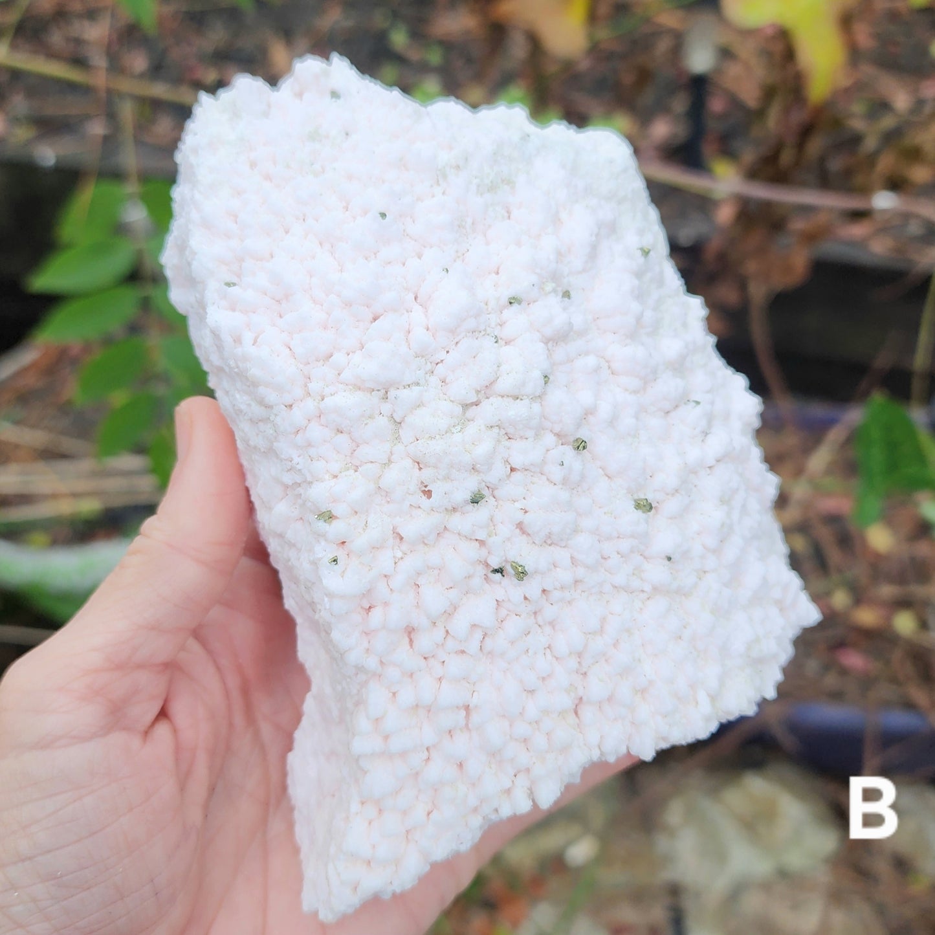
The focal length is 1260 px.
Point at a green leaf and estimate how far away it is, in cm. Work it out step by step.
Pixel: (84, 267)
Opposite edges: (26, 285), (136, 252)
Apparent size = √((136 - 26)² + (285 - 252)²) = 115 px
Physical size ≈ 4.5 cm
Depth = focal length · physical size / apparent size = 1260 · 4.5 / 115 = 49.3 cm
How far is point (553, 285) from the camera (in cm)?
38.7
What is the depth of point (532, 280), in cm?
38.2
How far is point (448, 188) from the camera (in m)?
0.39
